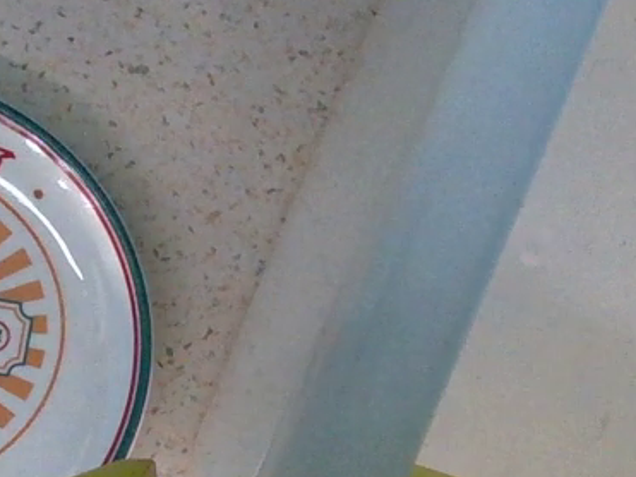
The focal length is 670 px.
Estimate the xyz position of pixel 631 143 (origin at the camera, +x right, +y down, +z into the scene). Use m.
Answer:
(0.121, -0.037, 0.273)

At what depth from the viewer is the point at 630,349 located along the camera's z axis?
27.5cm

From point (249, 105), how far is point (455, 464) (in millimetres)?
156

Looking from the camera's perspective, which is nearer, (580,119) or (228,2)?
(228,2)

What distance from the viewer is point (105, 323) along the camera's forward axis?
224 millimetres

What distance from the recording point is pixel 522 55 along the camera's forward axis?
0.246ft

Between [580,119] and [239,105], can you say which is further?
[580,119]

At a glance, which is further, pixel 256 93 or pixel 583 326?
pixel 583 326

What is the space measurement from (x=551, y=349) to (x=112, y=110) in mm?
188

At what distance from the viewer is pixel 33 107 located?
22.6 centimetres

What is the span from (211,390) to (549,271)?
0.136 m

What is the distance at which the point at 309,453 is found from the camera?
0.073 m

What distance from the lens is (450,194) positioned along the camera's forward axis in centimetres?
7.4

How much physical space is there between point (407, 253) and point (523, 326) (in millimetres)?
205

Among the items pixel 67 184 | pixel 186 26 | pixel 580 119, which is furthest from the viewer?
pixel 580 119

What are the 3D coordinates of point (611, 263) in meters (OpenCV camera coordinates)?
(0.113, 0.010, 0.272)

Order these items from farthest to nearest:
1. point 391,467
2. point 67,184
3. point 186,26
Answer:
1. point 186,26
2. point 67,184
3. point 391,467

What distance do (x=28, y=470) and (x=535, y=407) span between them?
0.191 m

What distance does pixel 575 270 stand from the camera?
268 millimetres

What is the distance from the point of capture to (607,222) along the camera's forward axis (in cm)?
27.1

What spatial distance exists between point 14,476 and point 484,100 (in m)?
0.222

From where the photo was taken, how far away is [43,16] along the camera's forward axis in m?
0.226

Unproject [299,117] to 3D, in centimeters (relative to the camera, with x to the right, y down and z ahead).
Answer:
(-0.7, -4.5, 24.9)
